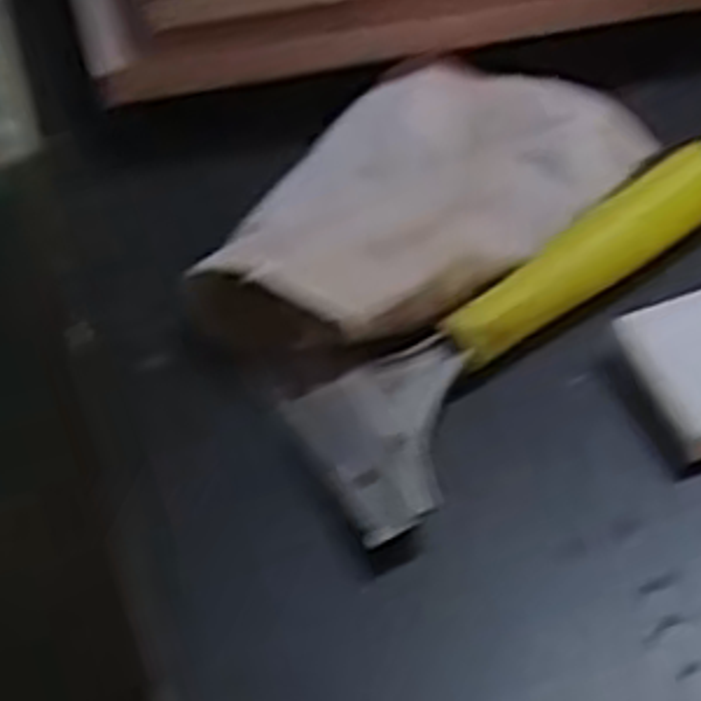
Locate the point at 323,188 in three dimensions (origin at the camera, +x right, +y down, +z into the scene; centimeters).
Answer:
(-1.1, -6.5, 54.4)

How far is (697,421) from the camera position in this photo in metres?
0.471

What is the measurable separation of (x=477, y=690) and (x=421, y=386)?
4.42 inches

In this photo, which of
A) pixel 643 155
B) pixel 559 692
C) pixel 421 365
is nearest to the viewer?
pixel 559 692

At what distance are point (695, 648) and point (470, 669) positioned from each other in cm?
7.4

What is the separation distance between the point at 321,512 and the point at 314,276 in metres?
0.084

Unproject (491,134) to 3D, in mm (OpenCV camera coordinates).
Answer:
(58, -89, 551)

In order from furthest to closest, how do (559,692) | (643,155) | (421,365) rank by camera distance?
(643,155)
(421,365)
(559,692)

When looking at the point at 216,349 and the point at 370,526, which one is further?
the point at 216,349

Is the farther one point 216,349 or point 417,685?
point 216,349

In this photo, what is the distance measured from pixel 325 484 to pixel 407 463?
29mm

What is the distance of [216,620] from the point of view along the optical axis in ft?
1.387

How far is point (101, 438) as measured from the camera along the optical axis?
1.565 feet

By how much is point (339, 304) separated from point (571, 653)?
5.66 inches

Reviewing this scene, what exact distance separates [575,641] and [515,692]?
27 millimetres

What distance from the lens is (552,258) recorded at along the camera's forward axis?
512mm

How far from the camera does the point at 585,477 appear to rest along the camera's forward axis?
47.8cm

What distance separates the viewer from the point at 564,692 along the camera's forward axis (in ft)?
1.384

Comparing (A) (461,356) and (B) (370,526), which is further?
(A) (461,356)

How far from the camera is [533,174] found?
1.760ft

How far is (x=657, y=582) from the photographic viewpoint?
44.4 cm

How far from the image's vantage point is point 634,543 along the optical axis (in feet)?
1.491

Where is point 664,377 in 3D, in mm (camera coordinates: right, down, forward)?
(113, 10, 476)
